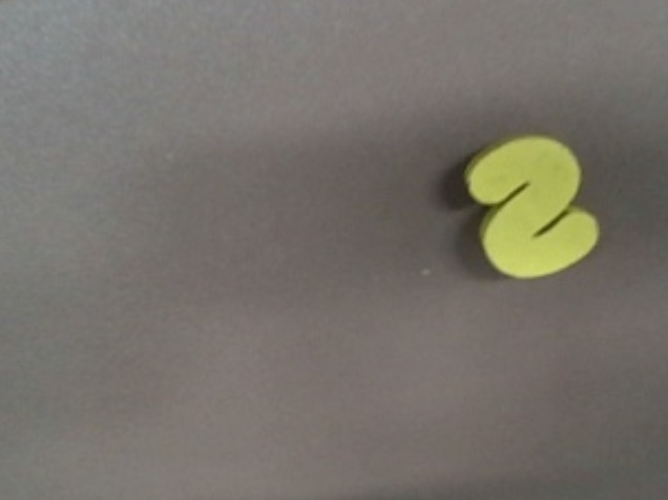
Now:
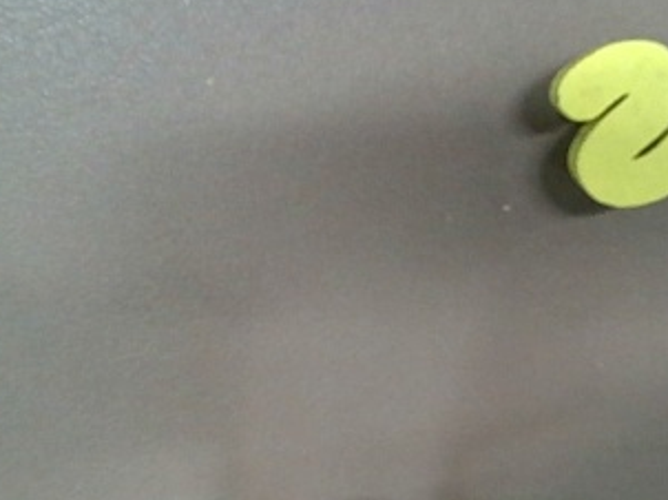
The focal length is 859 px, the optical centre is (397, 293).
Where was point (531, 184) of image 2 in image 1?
[448, 253]
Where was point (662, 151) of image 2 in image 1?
[557, 231]
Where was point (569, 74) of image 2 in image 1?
[479, 164]
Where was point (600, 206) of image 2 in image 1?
[504, 276]
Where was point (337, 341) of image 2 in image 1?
[276, 382]
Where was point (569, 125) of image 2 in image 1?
[479, 206]
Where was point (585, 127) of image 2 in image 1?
[492, 208]
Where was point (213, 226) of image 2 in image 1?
[169, 279]
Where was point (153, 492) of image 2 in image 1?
out of view
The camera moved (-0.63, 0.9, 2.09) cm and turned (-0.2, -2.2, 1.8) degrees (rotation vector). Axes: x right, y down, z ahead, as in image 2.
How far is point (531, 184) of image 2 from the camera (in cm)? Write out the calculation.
Same point in image 1: (448, 253)
Lens distortion: small
Without the rotation = (448, 253) rotated by (0.2, 2.2, -1.8) degrees = (480, 248)
Parallax in y = 248 − 184 = 64 px
Pixels from centre = 248 − 293 = -45 px
Depth = (focal length × move down − pixels from centre × move ahead) / parallax = (859 × 0.9 − (-45) × 2.09) / 64 = (773.1 − (-94.05)) / 64 = 867.15 / 64 = 13.5 cm
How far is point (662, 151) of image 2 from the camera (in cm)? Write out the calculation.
Same point in image 1: (557, 231)
Lens distortion: small
Without the rotation = (557, 231) rotated by (0.2, 2.2, -1.8) degrees = (589, 222)
Parallax in x = 589 − 662 = -73 px
Pixels from centre = 589 − 397 = 192 px
Depth = (focal length × move right − pixels from centre × move ahead) / parallax = (859 × (-0.63) − 192 × 2.09) / (-73) = (-541.17 − 401.28) / (-73) = -942.45 / (-73) = 12.9 cm
